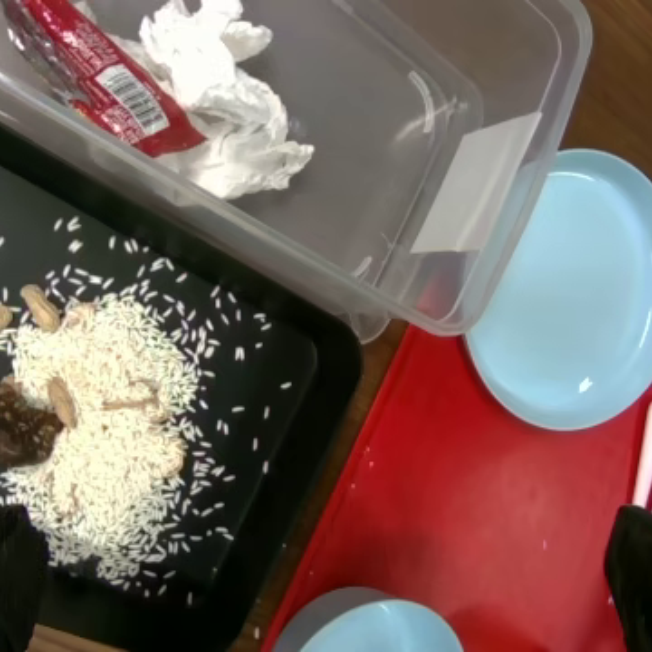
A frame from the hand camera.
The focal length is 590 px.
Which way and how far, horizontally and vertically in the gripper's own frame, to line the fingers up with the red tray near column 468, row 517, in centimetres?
9 cm to the right; 21 cm down.
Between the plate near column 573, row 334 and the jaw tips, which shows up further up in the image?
The plate near column 573, row 334.
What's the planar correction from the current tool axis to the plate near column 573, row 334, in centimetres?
17 cm to the right; 11 cm down.
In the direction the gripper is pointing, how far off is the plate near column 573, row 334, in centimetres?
Roughly 30 cm.
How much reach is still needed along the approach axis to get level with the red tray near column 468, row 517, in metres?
Approx. 0.22 m.
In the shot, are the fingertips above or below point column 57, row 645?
Above.
